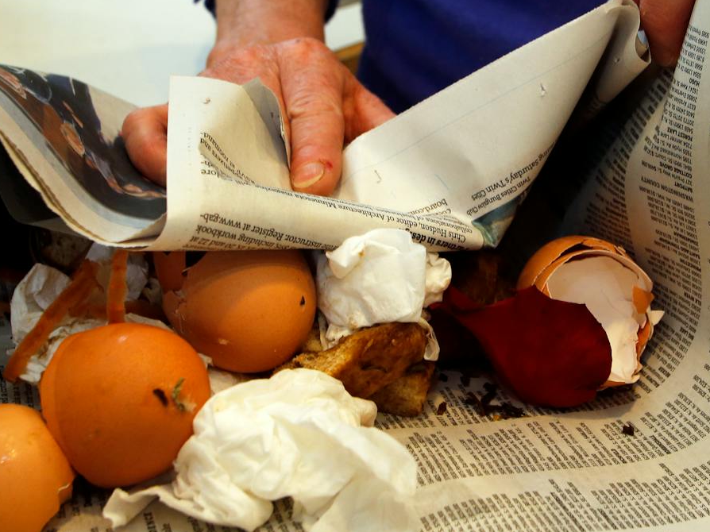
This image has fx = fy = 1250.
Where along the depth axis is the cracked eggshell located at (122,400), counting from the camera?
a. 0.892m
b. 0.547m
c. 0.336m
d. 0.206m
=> c
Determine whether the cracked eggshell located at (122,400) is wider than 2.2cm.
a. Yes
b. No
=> a
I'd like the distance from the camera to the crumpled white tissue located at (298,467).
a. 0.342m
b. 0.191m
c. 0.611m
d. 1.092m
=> a
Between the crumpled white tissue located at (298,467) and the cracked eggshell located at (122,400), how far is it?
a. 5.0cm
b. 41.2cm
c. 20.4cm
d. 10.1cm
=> a
